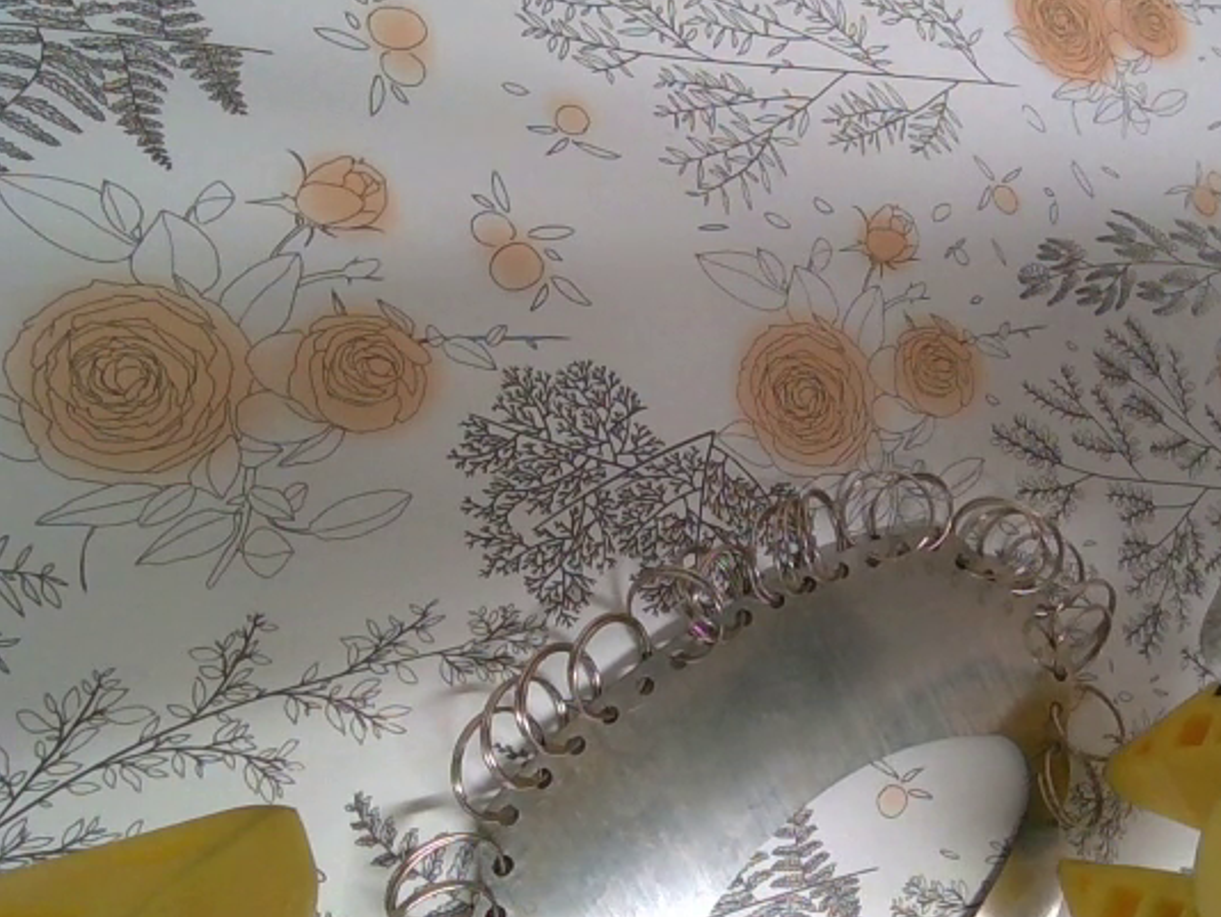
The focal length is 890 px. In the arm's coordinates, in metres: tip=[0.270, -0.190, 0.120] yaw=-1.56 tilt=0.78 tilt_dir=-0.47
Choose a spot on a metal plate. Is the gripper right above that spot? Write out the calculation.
Metal plate: at (899, 655)
Going straight down, the gripper lands at: (547, 784)
Offset right in the picture ≈ 0.087 m
Offset up in the picture ≈ 0.028 m
Picture right, in the arm's axes = (cos(yaw), sin(yaw)) = (cos(-1.56), sin(-1.56)) = (0.011, -1.000)
Picture up, in the arm's axes = (-sin(yaw), cos(yaw)) = (1.000, 0.011)
Move = offset right · picture right + offset up · picture up = 0.087 · (0.011, -1.000) + 0.028 · (1.000, 0.011) = (0.029, -0.087) m
Target = tip + move = (0.270, -0.190) + (0.029, -0.087) = (0.299, -0.277) m
Distance to move = √(0.029² + (-0.087)²) = 0.092 m
Lined up (within 0.02 m)? 0.092 ≥ 0.02, so no
